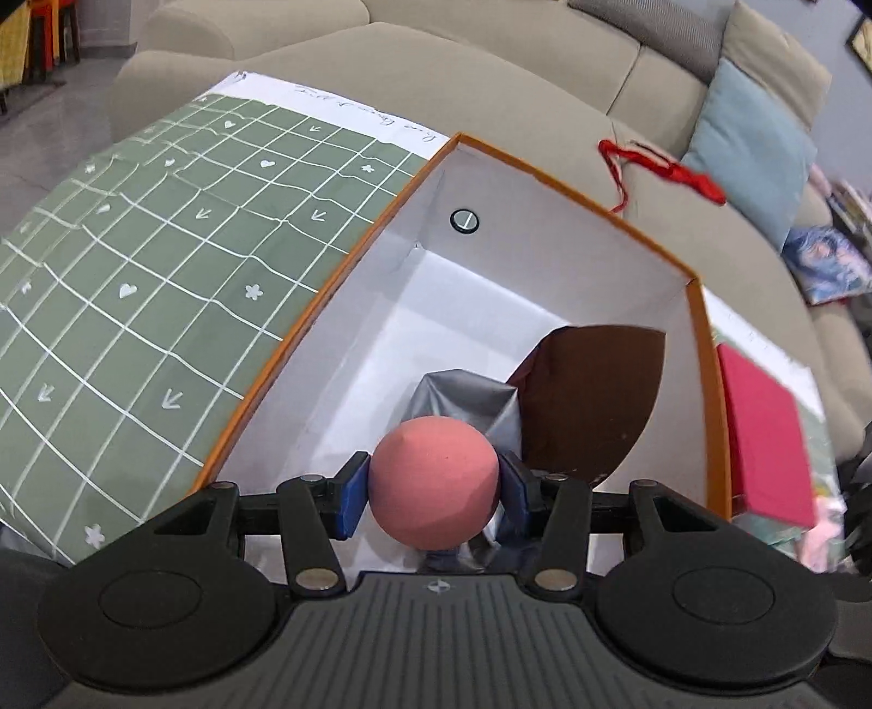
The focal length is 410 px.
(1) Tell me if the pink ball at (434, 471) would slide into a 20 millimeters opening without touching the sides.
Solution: No.
